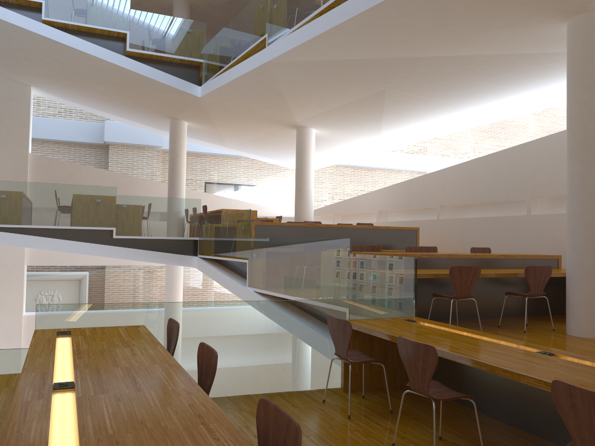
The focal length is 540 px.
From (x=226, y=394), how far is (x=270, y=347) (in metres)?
0.51

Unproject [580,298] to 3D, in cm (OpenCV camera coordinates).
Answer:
(282, 75, 537)

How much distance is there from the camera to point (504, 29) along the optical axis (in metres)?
6.01

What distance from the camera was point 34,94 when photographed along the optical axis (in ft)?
45.3

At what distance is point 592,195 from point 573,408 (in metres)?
3.73

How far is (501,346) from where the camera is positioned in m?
3.55

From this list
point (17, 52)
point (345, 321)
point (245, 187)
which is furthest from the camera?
point (245, 187)

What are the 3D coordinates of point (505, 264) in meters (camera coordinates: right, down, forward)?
(2.63, 0.52, 6.81)

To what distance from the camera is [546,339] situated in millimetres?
5205

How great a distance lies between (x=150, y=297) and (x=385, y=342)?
444 inches

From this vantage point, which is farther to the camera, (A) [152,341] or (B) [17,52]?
(B) [17,52]

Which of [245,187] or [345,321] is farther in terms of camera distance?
[245,187]

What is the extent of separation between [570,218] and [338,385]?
9.72ft

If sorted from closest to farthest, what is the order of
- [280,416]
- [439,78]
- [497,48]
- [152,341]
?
1. [280,416]
2. [152,341]
3. [497,48]
4. [439,78]

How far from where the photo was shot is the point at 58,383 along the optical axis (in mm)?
2431

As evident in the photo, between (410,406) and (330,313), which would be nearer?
(410,406)

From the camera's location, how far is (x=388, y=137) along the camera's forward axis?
39.2ft

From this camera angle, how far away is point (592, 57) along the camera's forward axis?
540 cm

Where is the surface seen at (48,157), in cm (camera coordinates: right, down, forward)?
(-636, -167, 1368)

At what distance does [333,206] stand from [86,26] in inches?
291

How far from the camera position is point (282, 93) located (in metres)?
9.50

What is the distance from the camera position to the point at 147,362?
2860mm

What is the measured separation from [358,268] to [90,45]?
7.24 metres
